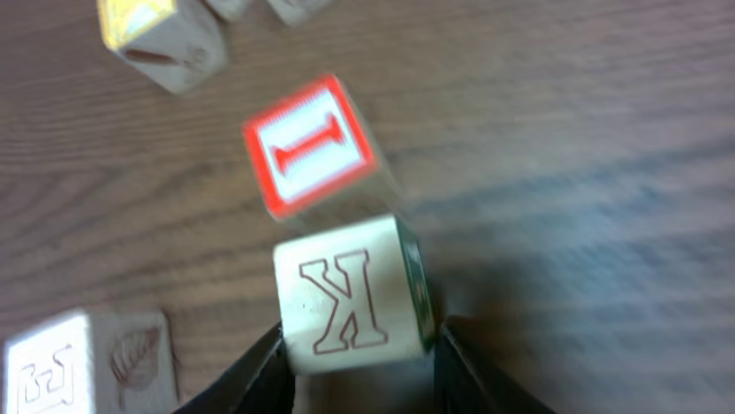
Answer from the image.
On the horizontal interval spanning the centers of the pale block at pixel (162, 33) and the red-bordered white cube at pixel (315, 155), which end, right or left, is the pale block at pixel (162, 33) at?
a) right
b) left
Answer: b) left
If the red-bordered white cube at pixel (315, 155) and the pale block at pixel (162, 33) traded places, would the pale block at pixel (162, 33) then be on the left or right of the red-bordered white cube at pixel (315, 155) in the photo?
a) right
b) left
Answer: a) right
